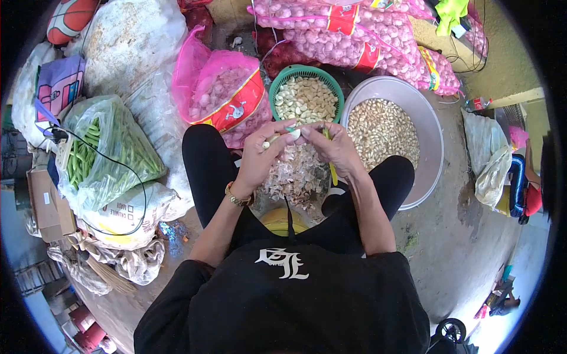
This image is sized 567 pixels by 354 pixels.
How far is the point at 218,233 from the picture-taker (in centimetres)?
31.3

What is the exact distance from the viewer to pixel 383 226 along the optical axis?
1.021ft

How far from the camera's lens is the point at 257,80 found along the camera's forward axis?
518mm

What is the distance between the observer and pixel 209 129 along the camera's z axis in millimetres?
423

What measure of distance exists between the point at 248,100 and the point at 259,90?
0.05 m

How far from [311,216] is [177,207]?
0.60 meters

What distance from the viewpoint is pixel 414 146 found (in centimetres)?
75.8

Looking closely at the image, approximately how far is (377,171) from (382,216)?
0.18m

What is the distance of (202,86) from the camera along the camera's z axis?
1.758 ft

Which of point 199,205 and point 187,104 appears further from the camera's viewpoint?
point 187,104

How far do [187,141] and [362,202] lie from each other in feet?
1.33

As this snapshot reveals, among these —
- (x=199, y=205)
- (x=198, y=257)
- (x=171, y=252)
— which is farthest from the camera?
(x=171, y=252)

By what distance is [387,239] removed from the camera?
310mm

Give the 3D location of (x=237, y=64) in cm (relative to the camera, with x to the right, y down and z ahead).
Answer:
(-13.6, -38.8, 52.7)

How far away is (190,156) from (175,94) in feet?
0.83

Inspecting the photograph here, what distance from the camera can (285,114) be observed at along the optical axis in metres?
0.74

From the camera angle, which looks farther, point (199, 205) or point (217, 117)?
point (217, 117)

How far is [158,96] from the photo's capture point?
421 mm

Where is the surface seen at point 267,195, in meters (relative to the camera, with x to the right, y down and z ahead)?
(-0.044, 0.085, 0.840)

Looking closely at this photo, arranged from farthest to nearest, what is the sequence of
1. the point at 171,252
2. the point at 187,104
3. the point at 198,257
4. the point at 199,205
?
the point at 171,252, the point at 187,104, the point at 199,205, the point at 198,257

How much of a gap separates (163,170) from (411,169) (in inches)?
28.11

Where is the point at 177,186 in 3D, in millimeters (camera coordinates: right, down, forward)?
(-352, 32, 577)
